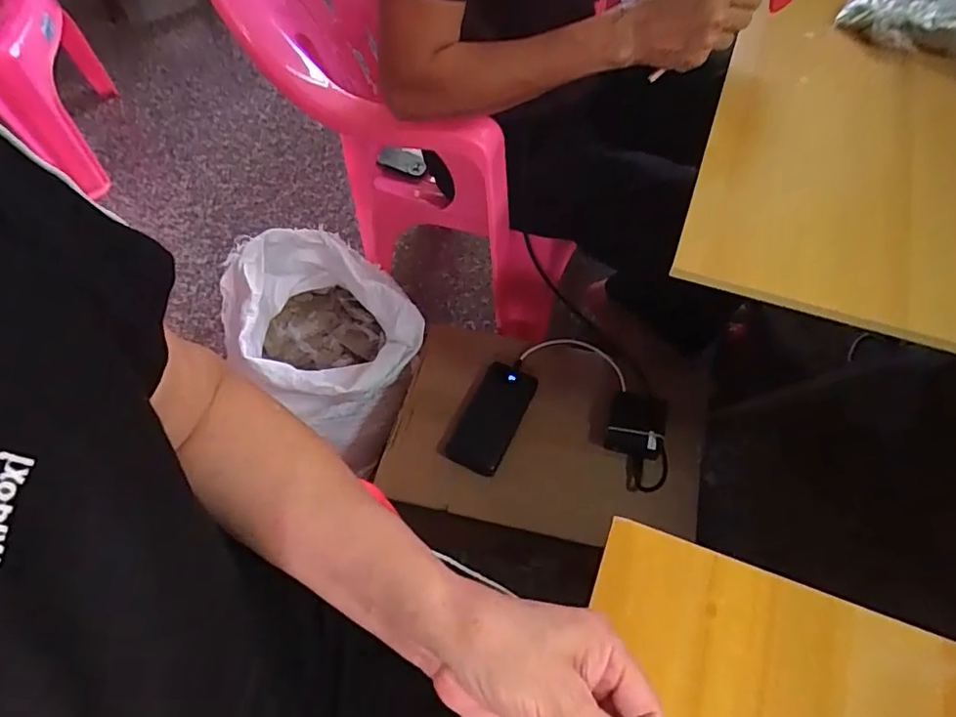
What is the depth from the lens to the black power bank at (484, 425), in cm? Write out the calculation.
Edge pixels: (517, 362), (464, 468)
Real size parallel to the image plane ≈ 16.5 cm
Size in pixels = sqrt((517 - 464)^2 + (468 - 362)^2) = 119 px
Focal length ≈ 560 px
Depth = focal length * real size / size in pixels = 560 * 16.5 / 119 = 77.6 cm
